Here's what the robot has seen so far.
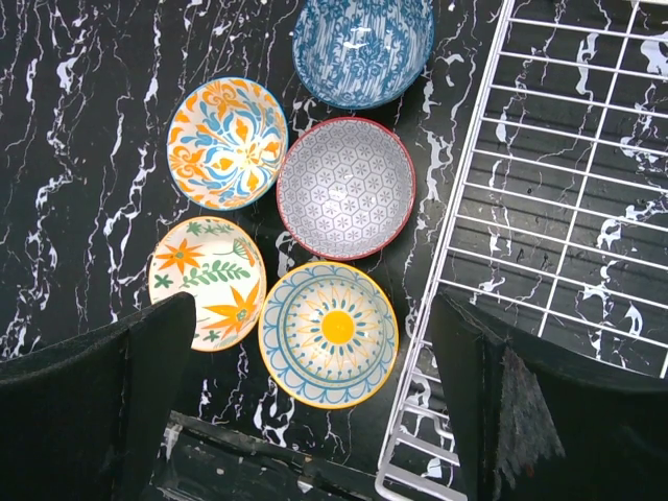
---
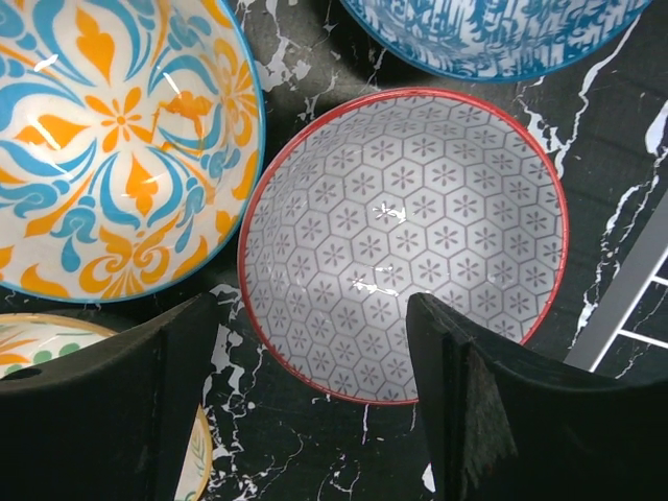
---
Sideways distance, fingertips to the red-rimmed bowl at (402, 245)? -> My estimate is 1.6 in right.
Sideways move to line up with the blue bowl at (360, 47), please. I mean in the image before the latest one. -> Roughly 1.5 in right for the blue bowl at (360, 47).
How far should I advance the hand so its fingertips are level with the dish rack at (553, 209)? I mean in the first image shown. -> Roughly 6.5 in.
